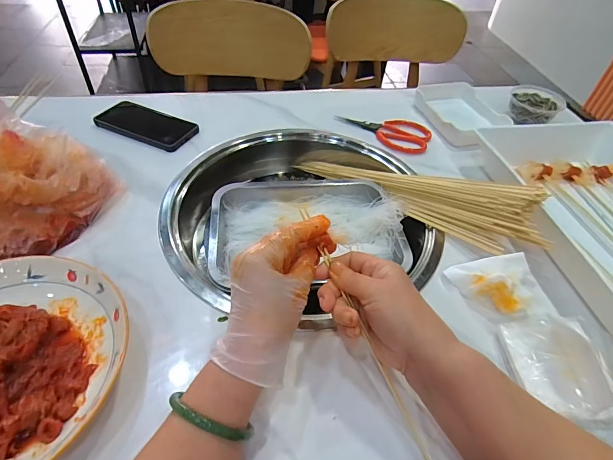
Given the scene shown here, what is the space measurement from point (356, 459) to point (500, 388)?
0.137 metres

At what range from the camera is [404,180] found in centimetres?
56.4

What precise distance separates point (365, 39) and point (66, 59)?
181.4cm

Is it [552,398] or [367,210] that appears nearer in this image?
[552,398]

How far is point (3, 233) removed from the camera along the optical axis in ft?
1.350

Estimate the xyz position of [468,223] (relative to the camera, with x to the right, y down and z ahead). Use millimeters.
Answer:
(214, -9, 491)

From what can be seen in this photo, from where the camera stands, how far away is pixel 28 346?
338 millimetres

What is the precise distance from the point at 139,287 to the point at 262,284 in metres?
0.187

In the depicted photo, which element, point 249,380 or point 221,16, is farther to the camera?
point 221,16

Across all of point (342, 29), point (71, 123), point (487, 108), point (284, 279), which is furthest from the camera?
point (342, 29)

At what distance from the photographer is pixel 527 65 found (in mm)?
2202

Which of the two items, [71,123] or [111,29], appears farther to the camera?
[111,29]

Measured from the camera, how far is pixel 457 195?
0.510 meters

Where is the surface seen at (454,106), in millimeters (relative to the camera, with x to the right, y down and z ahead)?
(286, -239, 721)

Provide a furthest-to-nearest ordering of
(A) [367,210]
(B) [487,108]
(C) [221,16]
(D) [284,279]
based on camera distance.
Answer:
1. (C) [221,16]
2. (B) [487,108]
3. (A) [367,210]
4. (D) [284,279]

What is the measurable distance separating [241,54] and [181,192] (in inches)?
19.74

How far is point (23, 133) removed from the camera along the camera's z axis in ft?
1.470

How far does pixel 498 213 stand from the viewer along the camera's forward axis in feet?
1.541

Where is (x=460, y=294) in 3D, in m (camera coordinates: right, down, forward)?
(0.182, 0.076, 0.442)

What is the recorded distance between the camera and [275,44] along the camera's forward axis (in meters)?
0.859

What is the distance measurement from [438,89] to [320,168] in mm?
305

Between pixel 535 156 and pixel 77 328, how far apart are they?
2.424ft

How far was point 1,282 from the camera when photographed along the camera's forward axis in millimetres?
382
